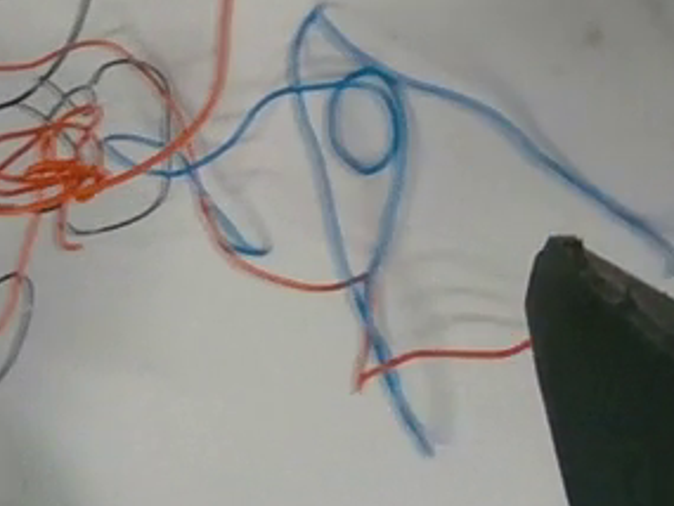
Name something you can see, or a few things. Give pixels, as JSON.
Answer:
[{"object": "blue strand", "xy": [363, 131]}]

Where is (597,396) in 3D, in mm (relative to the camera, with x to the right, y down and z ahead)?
(30, 16, 126)

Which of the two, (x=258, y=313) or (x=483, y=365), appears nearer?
(x=483, y=365)

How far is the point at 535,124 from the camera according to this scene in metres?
0.25

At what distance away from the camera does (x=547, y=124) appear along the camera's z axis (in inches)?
9.78

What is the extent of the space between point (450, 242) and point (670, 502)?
0.18 meters

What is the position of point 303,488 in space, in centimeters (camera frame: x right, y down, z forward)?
(-1.4, 8.1, 37.0)

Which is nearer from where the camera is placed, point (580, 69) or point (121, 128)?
point (580, 69)

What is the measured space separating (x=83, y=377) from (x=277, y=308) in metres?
0.15

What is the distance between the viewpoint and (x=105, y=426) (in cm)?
45.6

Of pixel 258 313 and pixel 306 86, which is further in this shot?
pixel 258 313

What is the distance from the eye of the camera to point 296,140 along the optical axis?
0.31 m

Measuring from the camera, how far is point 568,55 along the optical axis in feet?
0.78

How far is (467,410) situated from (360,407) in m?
0.04

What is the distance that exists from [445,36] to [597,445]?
0.502 ft

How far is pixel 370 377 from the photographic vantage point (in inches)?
12.74

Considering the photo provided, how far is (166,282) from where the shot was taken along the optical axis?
1.251ft

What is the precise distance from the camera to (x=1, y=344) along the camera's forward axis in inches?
19.80
